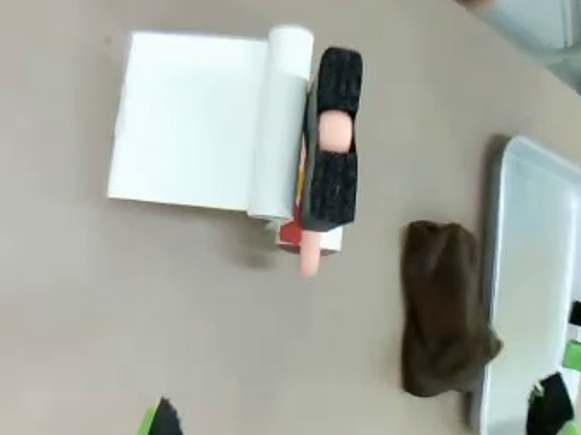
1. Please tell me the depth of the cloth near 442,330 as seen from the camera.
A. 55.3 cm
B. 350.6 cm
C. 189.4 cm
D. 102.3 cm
A
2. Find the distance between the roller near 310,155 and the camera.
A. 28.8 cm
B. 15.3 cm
A
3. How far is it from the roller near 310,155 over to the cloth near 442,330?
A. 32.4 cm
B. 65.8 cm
A
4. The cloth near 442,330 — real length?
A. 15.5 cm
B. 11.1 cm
A
